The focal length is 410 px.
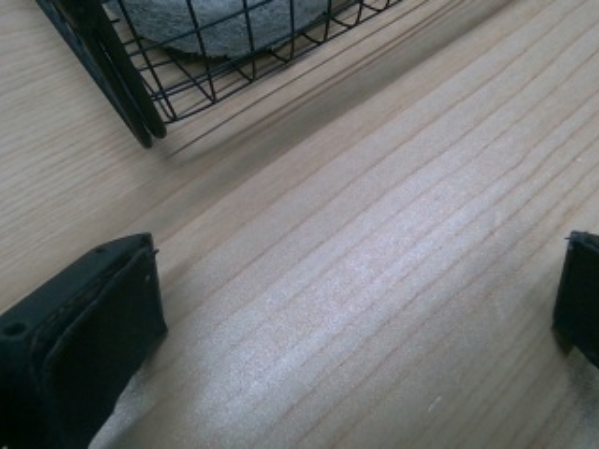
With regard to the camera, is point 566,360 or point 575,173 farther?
point 575,173

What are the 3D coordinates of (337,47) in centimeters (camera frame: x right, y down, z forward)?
(1.3, -6.1, 13.8)

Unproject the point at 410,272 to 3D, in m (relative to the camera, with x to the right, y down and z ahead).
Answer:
(0.028, 0.012, 0.102)

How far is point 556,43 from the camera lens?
13.5 cm

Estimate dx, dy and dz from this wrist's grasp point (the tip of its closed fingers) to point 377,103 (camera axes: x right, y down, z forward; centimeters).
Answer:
(1.1, -4.6, 1.4)

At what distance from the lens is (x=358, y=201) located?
112 mm

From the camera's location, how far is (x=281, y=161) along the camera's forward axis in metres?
0.119

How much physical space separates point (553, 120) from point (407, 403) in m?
0.095

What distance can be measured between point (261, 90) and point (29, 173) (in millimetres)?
73

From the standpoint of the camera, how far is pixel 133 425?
0.292 ft

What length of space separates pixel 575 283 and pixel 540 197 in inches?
1.51

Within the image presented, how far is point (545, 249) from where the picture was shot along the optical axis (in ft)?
0.336

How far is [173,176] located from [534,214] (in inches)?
3.97

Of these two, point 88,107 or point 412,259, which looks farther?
point 88,107

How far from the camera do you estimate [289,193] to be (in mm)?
114

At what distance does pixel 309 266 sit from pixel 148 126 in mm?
56

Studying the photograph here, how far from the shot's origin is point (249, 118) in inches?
4.97

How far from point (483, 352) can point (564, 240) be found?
0.127ft

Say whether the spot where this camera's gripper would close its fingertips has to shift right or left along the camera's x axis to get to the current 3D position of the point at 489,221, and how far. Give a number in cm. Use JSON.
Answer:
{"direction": "right", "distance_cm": 3.7}

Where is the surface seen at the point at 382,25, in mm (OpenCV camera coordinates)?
(30, -71, 143)

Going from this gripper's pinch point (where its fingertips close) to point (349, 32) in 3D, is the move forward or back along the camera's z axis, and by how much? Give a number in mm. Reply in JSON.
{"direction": "forward", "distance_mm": 29}

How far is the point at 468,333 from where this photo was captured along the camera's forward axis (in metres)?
0.094

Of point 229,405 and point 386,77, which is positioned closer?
point 229,405

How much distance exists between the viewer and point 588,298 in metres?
0.076

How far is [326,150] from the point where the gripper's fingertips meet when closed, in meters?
0.031
